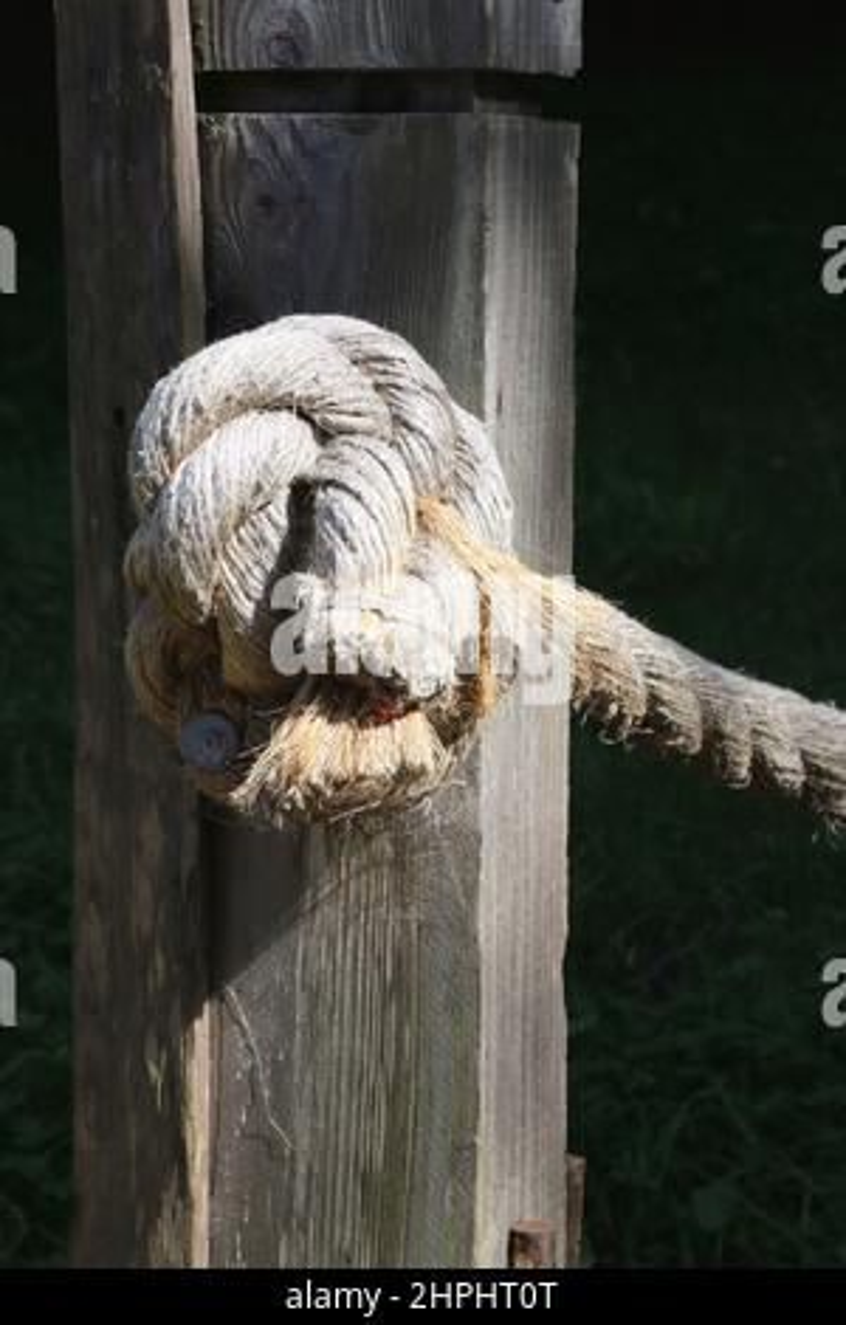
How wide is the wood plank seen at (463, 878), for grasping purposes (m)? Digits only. 0.12
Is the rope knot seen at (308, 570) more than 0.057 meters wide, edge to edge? yes
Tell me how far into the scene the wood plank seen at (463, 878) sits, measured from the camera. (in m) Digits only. 1.32
